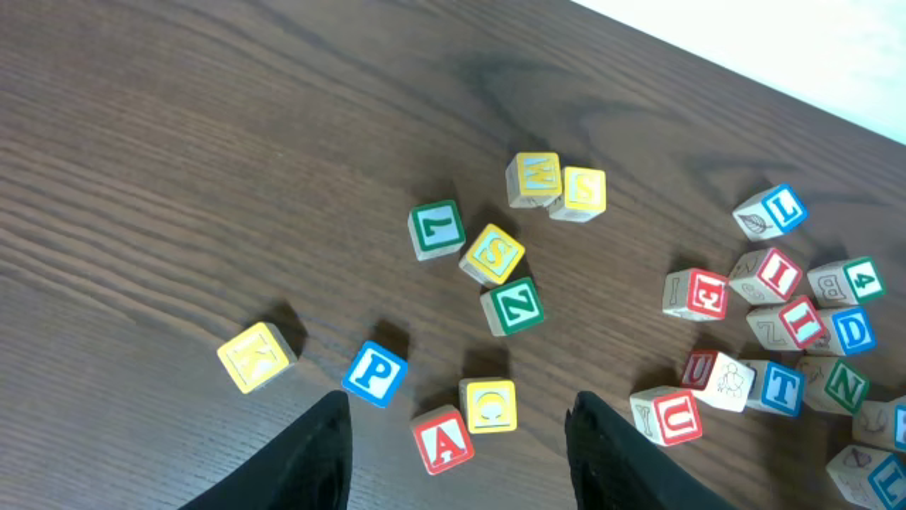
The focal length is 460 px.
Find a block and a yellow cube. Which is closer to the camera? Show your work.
Block: pixel (772, 213), depth ~ 33.8 cm
Yellow cube: pixel (491, 257), depth ~ 29.7 cm
Compare the depths: 29.7 < 33.8
Closer: yellow cube
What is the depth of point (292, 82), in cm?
32.9
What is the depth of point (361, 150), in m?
0.33
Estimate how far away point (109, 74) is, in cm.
31.0
